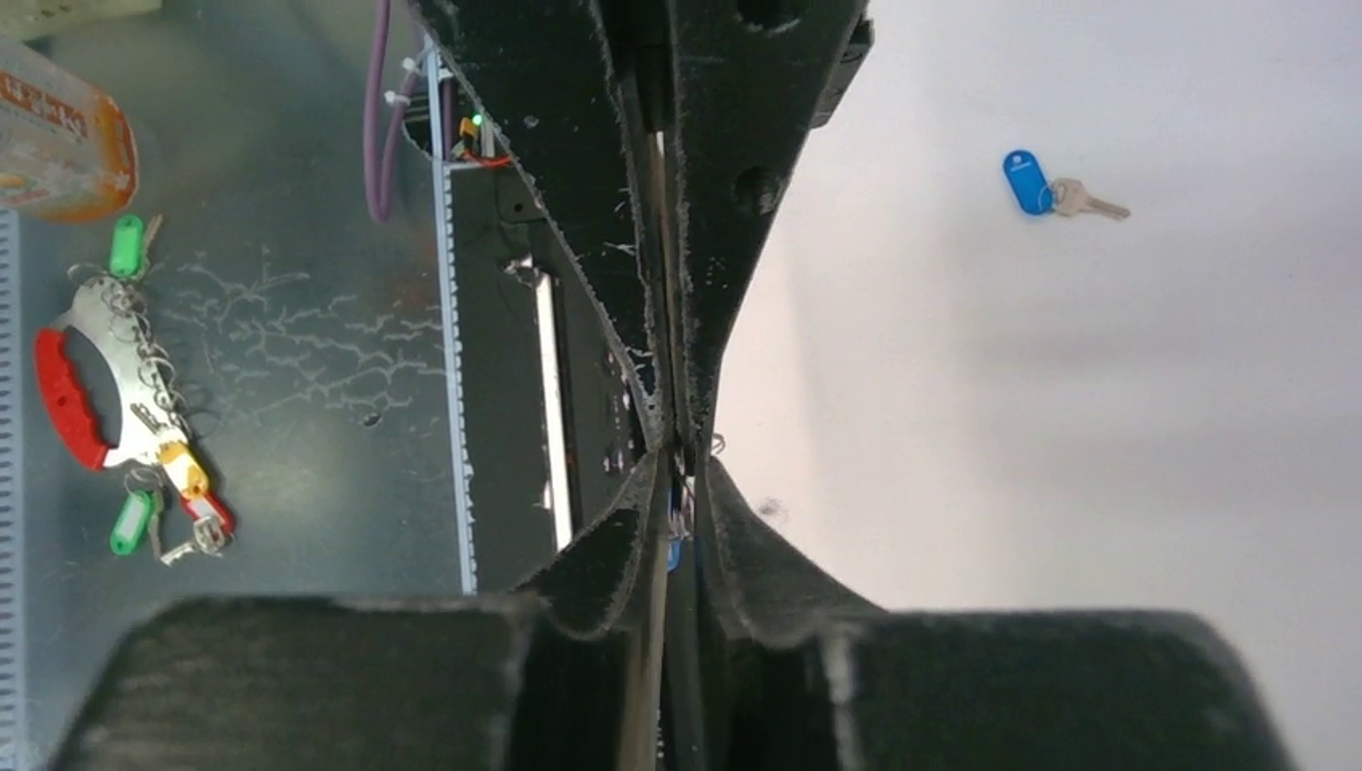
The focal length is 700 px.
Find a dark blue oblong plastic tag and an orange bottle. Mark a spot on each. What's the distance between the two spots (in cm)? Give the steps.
Dark blue oblong plastic tag: at (1023, 172), depth ≈ 46.7 cm
Orange bottle: at (68, 148), depth ≈ 46.2 cm
Difference across the image ≈ 64.6 cm
Depth difference = 46.7 − 46.2 = 0.5 cm
Straight-line distance = √(difference across the image² + depth difference²) = √(64.6² + 0.5²) = 64.6 cm
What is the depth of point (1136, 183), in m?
0.466
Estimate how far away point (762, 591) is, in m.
0.077
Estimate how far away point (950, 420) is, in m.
0.465
